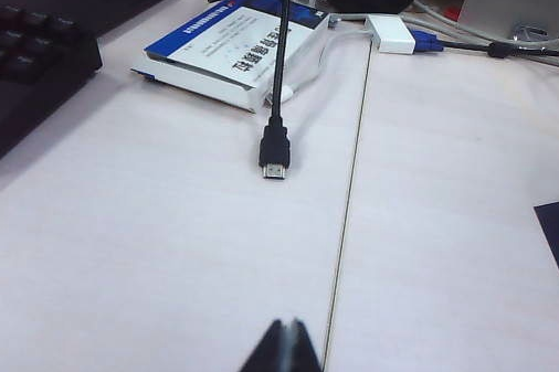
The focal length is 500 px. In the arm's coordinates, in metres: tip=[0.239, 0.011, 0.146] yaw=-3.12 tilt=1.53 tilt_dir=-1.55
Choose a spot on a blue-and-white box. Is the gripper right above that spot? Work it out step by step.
Blue-and-white box: pixel (233, 48)
Spot straight below the gripper: below the picture
Error right in the picture ≈ -0.069 m
Error up in the picture ≈ 0.343 m
Picture right, in the arm's axes = (cos(yaw), sin(yaw)) = (cos(-3.12), sin(-3.12)) = (-1.000, -0.022)
Picture up, in the arm's axes = (-sin(yaw), cos(yaw)) = (0.022, -1.000)
Move = error right × picture right + error up × picture up = -0.069 × (-1.000, -0.022) + 0.343 × (0.022, -1.000) = (0.077, -0.341) m
New position = tip + move = (0.239, 0.011) + (0.077, -0.341) = (0.316, -0.330) m
Length of the move = √(0.077² + (-0.341)²) = 0.350 m
Lined up (within 0.02 m)? 0.350 ≥ 0.02, so no
